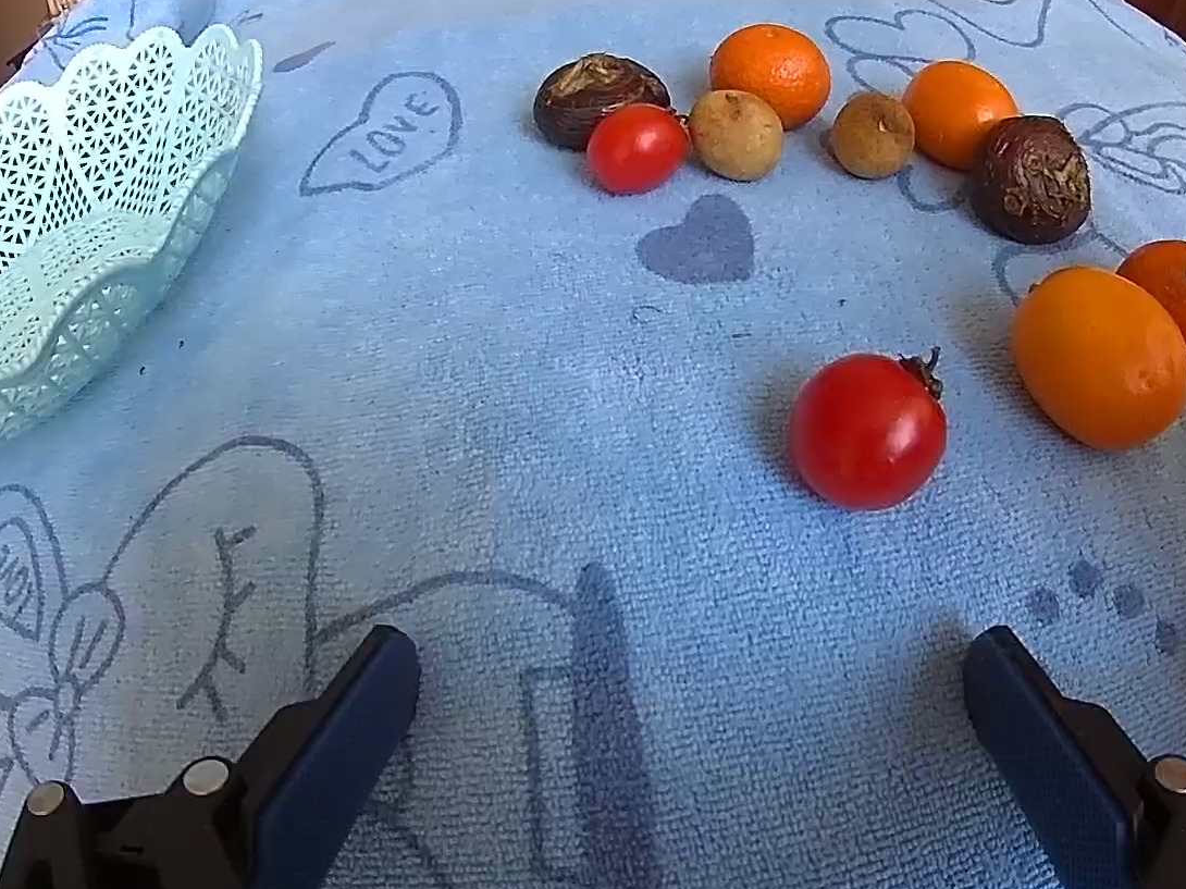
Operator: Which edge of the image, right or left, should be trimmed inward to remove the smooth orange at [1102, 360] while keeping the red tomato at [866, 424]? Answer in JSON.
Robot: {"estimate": "right"}
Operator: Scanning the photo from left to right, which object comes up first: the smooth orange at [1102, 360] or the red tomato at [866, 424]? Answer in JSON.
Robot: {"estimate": "the red tomato"}
